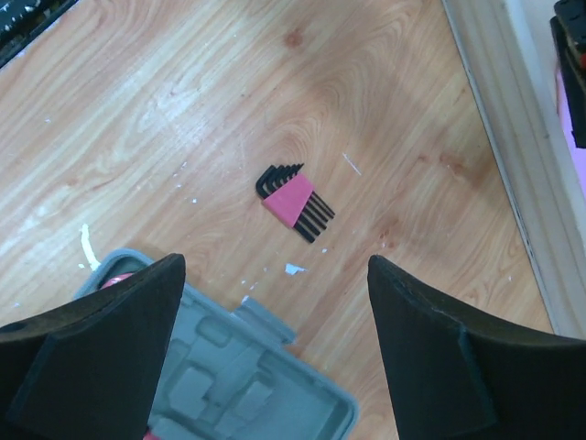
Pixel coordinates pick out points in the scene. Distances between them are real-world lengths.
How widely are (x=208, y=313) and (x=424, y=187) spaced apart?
19.9 centimetres

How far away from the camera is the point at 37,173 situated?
22.1cm

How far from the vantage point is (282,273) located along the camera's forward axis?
26.3cm

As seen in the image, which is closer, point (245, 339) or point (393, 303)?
point (393, 303)

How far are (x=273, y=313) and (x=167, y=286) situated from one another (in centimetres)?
14.1

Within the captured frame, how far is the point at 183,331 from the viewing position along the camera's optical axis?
23.2 cm

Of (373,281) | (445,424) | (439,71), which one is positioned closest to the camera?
(445,424)

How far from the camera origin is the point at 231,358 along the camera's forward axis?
9.47 inches

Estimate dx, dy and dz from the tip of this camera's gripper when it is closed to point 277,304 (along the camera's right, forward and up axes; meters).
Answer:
(-0.003, 0.113, -0.044)

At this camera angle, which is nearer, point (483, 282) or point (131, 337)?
point (131, 337)

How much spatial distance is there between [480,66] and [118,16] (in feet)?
0.928

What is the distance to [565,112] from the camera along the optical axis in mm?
327

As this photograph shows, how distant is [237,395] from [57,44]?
0.841 ft

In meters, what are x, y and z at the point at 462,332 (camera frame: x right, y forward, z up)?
(0.035, 0.072, -0.023)

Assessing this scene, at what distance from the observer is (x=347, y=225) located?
0.279 metres

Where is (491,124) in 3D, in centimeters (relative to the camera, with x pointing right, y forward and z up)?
(17.6, 30.9, 8.2)

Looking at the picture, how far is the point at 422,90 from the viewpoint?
0.301 metres

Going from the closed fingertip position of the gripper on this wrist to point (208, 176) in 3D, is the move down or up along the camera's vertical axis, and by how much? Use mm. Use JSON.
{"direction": "up", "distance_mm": 48}

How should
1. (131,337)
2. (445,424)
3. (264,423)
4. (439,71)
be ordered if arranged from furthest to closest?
(439,71), (264,423), (131,337), (445,424)

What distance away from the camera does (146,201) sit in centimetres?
23.8

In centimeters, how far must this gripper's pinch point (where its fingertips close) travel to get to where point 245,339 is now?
11.6

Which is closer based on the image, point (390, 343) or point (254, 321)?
point (390, 343)

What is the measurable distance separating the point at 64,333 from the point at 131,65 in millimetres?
217

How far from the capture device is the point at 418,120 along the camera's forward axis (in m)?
0.299

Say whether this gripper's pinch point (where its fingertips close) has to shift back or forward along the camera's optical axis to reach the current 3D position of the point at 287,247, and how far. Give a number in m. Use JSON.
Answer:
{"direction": "forward", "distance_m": 0.116}

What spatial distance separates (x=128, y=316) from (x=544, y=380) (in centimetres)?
9.5

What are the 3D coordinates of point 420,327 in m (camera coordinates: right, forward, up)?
(0.034, 0.091, -0.028)
